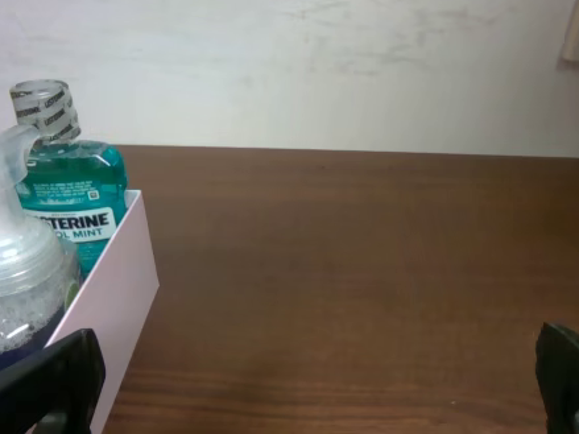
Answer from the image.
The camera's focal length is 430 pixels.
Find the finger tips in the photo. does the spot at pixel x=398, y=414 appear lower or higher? The spot at pixel x=398, y=414 is lower in the photo.
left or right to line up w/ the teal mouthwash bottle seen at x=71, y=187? Looks like left.
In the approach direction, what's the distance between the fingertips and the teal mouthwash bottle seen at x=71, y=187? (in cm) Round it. 18 centimeters along the approach axis.
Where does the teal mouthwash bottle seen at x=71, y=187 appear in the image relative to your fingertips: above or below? The teal mouthwash bottle seen at x=71, y=187 appears above the fingertips in the image.
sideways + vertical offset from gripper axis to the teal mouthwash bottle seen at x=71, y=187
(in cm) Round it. Go 16 centimeters to the left and 4 centimeters down.
